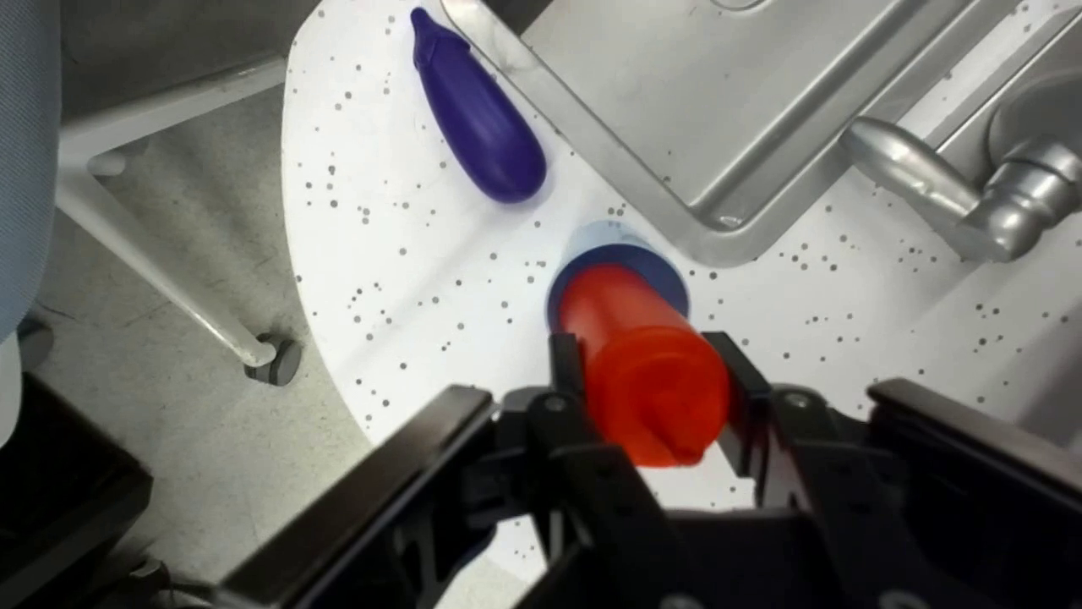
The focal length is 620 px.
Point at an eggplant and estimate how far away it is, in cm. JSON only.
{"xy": [483, 123], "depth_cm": 23.8}
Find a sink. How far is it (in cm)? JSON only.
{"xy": [718, 101], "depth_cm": 31.6}
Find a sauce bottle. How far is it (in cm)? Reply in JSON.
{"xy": [647, 363], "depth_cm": 13.9}
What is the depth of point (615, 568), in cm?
7.4
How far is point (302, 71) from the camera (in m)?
0.260
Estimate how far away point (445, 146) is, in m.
0.263
